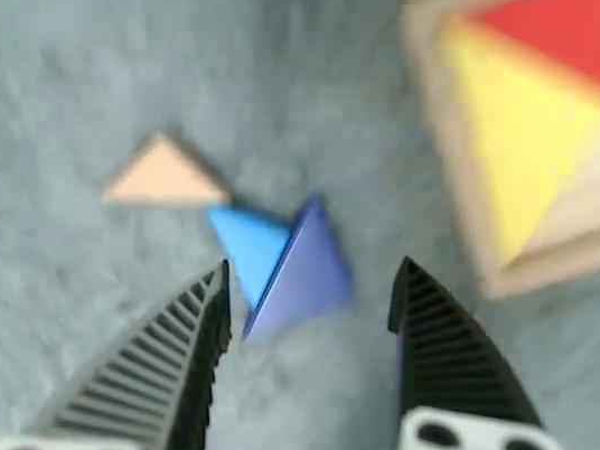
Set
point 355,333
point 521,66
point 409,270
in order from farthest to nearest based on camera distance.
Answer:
point 355,333, point 521,66, point 409,270

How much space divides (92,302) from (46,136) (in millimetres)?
74

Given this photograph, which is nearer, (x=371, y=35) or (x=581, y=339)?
(x=371, y=35)

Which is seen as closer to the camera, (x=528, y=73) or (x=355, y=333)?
(x=528, y=73)

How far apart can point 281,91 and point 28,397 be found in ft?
0.630

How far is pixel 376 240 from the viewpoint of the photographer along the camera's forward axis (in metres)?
0.200

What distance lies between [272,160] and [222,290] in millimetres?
81

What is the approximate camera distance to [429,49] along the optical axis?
0.525 feet

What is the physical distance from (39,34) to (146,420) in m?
0.142

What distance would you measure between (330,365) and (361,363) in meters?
0.013

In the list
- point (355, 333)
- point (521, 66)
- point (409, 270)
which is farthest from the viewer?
point (355, 333)

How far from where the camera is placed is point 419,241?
201 millimetres

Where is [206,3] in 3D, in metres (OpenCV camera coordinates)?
(-0.031, -0.072, 0.164)

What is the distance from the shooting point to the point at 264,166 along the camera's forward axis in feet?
0.618

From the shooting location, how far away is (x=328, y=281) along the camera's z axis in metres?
0.196

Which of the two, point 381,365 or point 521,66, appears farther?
point 381,365

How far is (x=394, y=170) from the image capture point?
191 mm

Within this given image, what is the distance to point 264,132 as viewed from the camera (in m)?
0.182

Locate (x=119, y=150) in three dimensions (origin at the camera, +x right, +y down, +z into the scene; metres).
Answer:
(-0.067, -0.028, 0.186)

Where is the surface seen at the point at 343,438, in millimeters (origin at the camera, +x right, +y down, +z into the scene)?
(21, 103, 254)

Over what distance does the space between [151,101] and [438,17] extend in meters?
0.099

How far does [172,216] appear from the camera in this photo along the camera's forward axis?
7.76 inches

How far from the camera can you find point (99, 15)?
16.4 cm
